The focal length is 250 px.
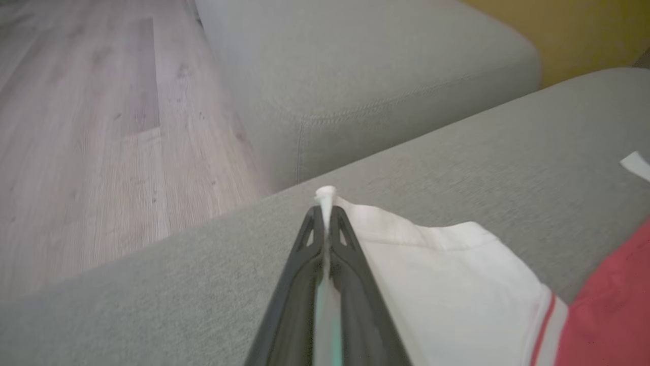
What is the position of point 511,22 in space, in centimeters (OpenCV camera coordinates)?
(41.4, -37.9, 52.5)

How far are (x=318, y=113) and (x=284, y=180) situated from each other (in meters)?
0.12

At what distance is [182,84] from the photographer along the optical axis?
1013mm

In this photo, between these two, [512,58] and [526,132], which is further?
[512,58]

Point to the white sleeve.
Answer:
[446, 284]

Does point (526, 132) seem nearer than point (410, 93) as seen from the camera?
Yes

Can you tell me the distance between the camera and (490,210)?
189mm

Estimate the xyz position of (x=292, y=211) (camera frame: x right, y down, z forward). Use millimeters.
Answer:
(-27, 15, 210)

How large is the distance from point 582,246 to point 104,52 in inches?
73.09

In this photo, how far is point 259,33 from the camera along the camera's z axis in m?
0.46

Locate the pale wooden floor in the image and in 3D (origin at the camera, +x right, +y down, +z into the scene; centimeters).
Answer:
(101,127), at (-79.4, -23.3, 85.4)

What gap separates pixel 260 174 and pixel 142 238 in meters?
0.33

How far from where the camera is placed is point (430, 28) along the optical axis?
43.3cm

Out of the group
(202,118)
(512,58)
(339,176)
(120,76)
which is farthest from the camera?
(120,76)

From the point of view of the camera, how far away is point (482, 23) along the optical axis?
47.0 centimetres

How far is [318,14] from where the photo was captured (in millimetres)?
466

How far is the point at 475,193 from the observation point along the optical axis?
0.20 metres

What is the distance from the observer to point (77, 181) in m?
0.71

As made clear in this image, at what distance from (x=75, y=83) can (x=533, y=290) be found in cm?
162.7
